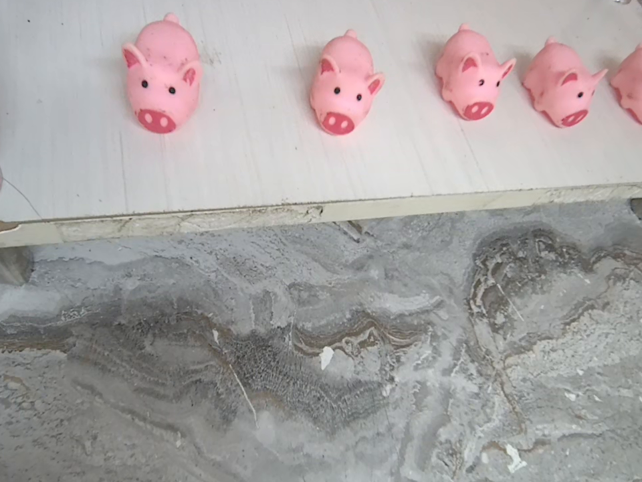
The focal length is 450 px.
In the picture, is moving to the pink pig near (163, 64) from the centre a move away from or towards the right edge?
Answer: away from
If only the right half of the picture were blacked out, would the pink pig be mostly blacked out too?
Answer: no
